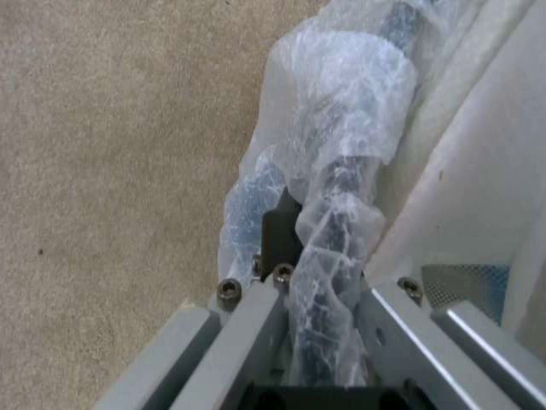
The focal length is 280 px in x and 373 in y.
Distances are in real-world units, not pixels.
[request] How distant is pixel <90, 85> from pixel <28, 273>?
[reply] 19.0 cm.
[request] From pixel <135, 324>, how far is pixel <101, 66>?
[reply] 26.1 cm.
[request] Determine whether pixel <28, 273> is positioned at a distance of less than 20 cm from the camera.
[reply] No.
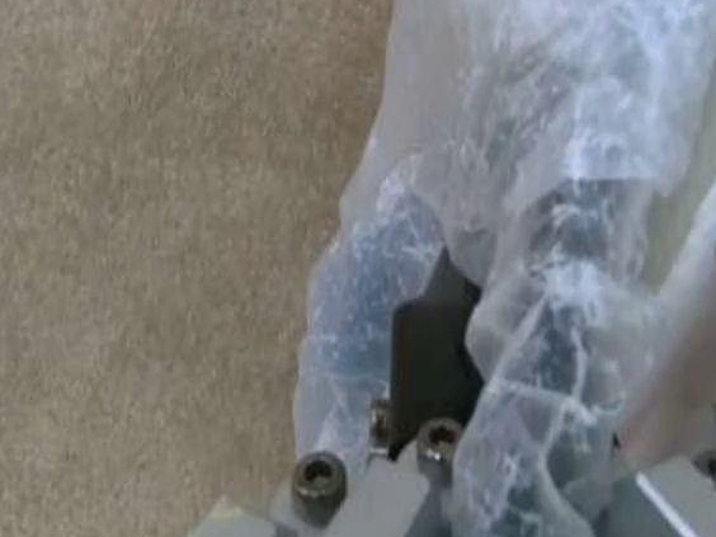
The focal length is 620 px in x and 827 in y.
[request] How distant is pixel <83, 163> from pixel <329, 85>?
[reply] 14.2 cm.
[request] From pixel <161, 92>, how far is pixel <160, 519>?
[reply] 18.0 cm.
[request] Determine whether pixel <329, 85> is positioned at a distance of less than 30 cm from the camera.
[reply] No.
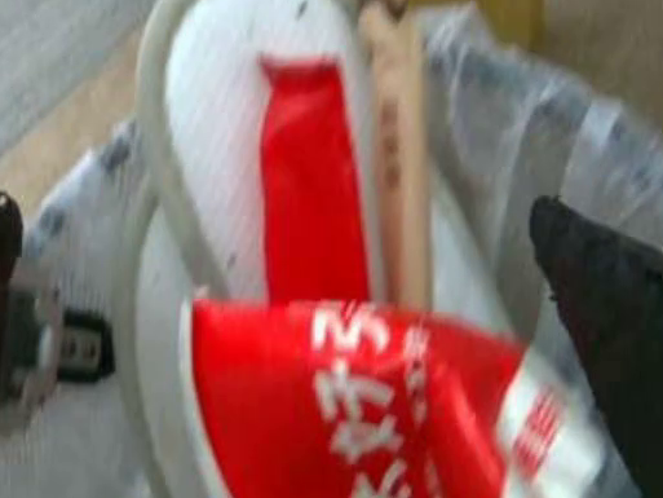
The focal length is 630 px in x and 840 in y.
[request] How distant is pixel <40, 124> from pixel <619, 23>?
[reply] 72.0 cm.
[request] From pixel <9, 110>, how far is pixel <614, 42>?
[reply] 79.5 cm.
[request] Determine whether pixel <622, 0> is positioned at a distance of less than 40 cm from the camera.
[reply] No.
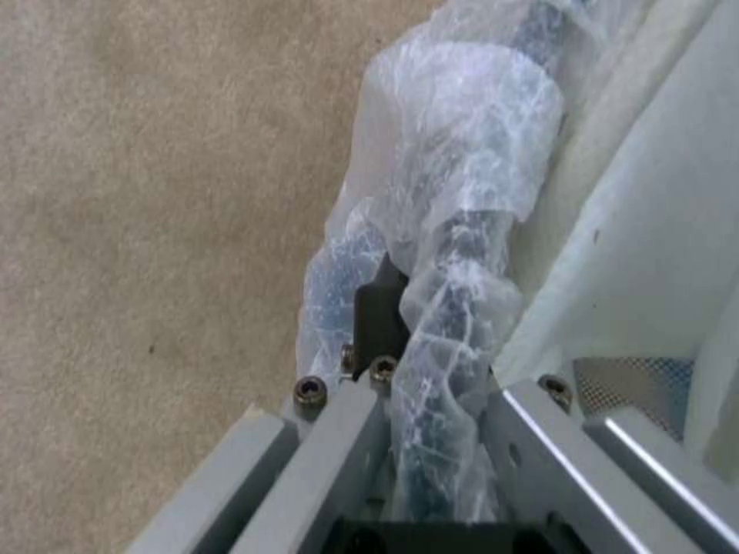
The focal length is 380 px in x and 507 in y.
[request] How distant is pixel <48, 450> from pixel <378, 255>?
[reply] 37.6 cm.
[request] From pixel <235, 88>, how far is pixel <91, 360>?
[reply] 25.5 cm.
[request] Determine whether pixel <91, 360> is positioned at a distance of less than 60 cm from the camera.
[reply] Yes.
